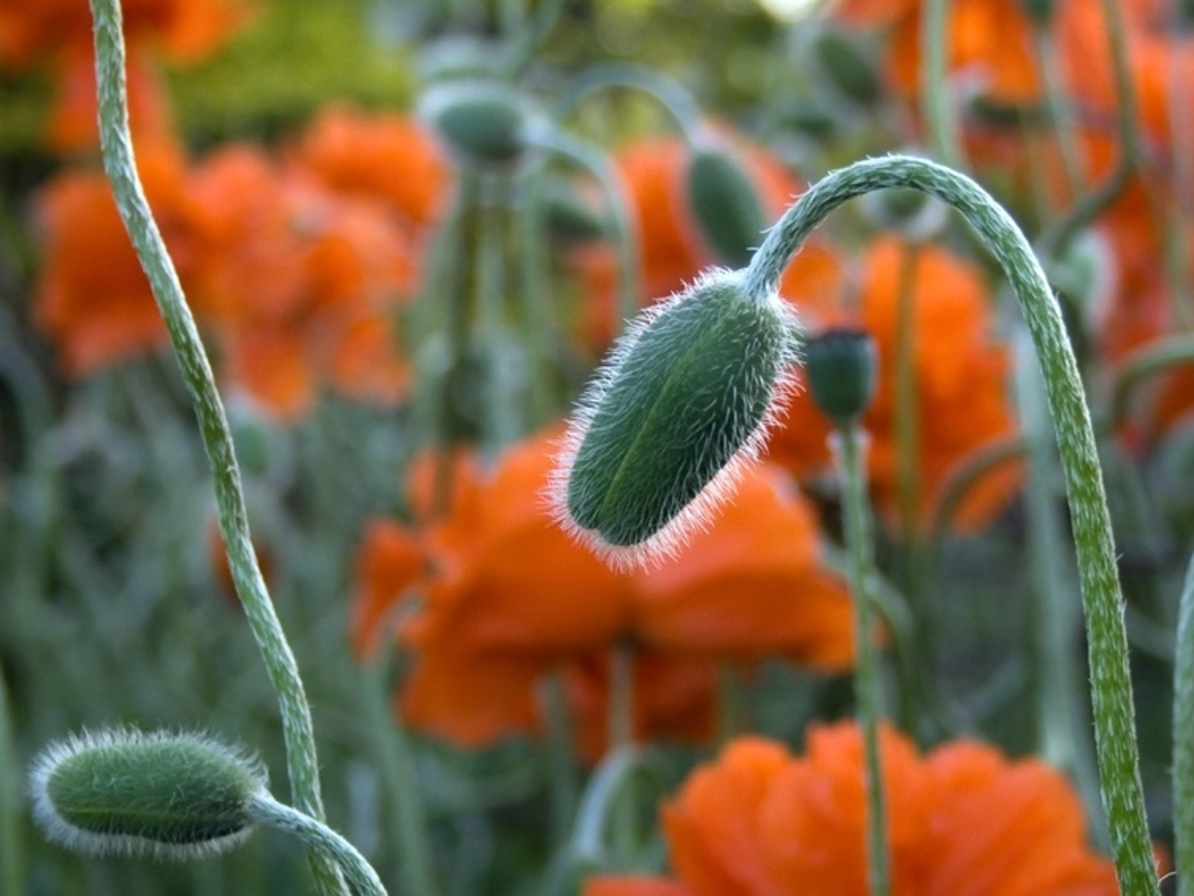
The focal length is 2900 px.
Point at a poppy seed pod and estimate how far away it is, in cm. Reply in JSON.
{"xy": [674, 417], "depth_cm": 35.1}
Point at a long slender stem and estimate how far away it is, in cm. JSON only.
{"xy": [186, 317], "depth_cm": 34.6}
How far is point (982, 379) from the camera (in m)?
0.70
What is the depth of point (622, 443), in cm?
35.6
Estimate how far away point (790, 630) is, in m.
0.55
